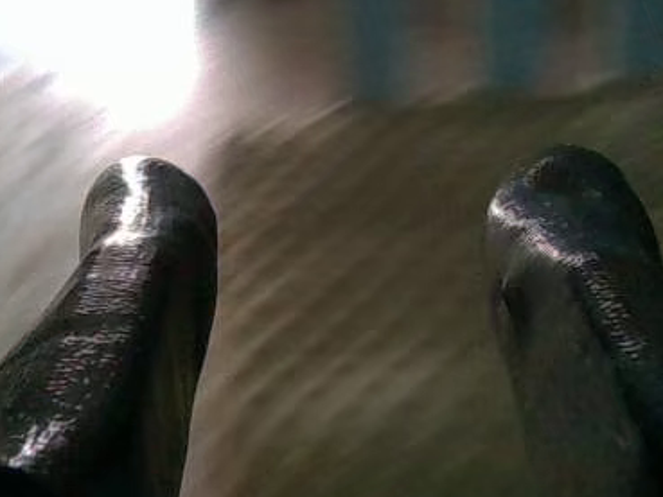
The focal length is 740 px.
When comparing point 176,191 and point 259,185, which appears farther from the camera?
point 259,185

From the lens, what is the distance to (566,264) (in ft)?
0.259

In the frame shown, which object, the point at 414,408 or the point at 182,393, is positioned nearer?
the point at 182,393

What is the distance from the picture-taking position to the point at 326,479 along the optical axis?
1.114 ft

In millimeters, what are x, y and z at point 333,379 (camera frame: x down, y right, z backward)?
(65, 1, -370)

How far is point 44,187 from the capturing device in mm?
989

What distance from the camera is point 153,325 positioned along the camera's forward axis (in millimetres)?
69

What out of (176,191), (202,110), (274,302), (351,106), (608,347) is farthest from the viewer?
(202,110)

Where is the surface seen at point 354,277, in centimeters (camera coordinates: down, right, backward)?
(1.6, 1.3, -40.8)

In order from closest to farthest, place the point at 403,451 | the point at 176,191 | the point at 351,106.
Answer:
the point at 176,191 < the point at 403,451 < the point at 351,106

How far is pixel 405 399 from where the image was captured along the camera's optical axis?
359 mm

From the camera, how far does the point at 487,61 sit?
467 mm

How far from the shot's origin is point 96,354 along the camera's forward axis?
6.4 cm

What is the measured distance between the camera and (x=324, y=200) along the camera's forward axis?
0.438m

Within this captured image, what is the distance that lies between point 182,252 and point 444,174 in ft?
1.218

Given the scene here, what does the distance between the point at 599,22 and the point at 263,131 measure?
23.0 cm

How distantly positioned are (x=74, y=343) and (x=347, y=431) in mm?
298

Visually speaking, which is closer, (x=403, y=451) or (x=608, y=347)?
(x=608, y=347)

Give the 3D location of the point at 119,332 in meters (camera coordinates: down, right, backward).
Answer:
(0.008, -0.019, -0.066)

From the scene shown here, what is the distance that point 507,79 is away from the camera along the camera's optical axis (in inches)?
18.76

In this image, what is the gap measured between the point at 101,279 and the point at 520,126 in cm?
42.0

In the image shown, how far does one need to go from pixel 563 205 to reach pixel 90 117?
107.9 cm

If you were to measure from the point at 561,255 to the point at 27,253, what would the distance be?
3.038ft
